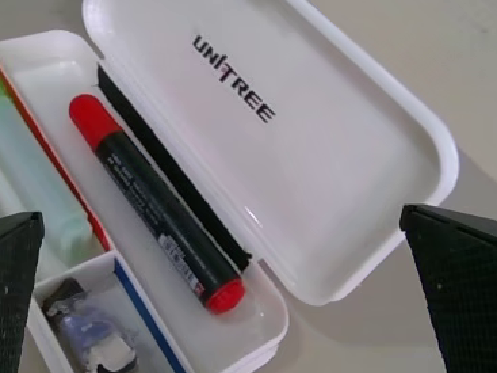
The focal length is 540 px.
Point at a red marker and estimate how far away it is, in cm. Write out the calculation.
Position in the image: (199, 262)
Opposite edges: (140, 214), (169, 190)
Size in the image = √((169 - 140)² + (214 - 190)²) = 38 px
Real size ≈ 1.5 cm
Depth = focal length × real size / size in the image = 540 × 1.5 / 38 = 21.3 cm
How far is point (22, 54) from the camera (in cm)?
25.6
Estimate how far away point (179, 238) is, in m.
0.207
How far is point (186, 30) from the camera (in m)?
0.221
